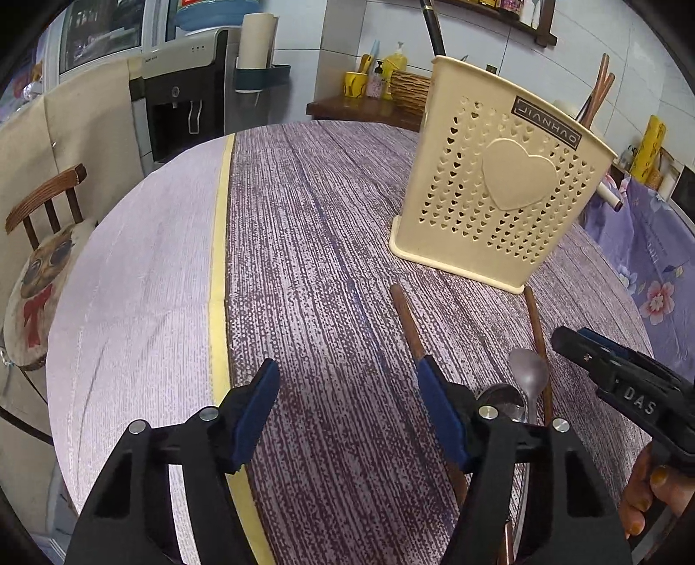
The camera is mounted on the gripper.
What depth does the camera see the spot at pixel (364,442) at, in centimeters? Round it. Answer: 12
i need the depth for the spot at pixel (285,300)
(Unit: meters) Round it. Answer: 0.16
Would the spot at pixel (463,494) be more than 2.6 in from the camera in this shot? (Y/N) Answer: Y
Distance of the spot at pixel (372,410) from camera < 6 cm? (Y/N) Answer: N
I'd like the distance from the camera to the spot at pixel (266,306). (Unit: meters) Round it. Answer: 0.16
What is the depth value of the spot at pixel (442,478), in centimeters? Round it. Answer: 11
